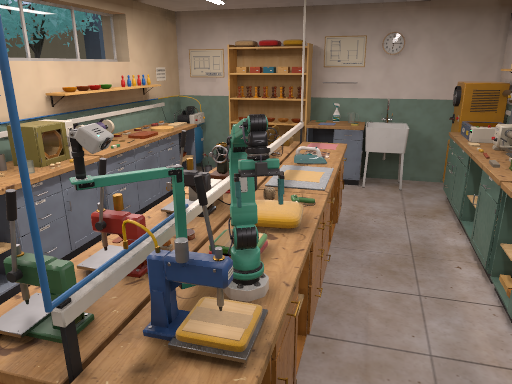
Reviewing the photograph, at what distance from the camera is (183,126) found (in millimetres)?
5649

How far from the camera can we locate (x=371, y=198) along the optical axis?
208.85 inches

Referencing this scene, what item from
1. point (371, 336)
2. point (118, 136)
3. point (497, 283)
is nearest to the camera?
point (371, 336)

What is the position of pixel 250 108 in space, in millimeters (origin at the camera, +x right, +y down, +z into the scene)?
(-88, -1329, 6454)

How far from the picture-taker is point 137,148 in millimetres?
4472

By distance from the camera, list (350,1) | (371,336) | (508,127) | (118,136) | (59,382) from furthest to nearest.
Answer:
(350,1)
(118,136)
(508,127)
(371,336)
(59,382)

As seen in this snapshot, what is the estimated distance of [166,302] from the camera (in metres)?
1.26

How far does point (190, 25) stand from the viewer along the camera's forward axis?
6.35 m

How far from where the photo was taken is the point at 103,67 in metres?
4.80

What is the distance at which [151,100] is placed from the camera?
5887 mm

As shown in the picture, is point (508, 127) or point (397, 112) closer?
point (508, 127)

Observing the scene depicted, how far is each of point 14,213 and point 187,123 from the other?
5234 millimetres

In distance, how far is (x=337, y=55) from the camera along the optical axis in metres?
5.88

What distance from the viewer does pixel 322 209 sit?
2.40m

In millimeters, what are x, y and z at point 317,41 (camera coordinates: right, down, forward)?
(897, -2194, 5910)

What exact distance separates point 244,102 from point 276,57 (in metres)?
0.85

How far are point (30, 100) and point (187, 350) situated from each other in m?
3.53

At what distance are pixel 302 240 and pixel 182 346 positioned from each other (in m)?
0.94

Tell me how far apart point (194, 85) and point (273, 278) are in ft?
18.12

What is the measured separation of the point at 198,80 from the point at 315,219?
4.93 metres

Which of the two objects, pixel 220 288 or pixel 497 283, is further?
pixel 497 283

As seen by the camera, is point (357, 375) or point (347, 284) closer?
point (357, 375)

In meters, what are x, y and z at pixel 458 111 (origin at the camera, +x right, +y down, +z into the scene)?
(2.639, -1.049, 5.283)
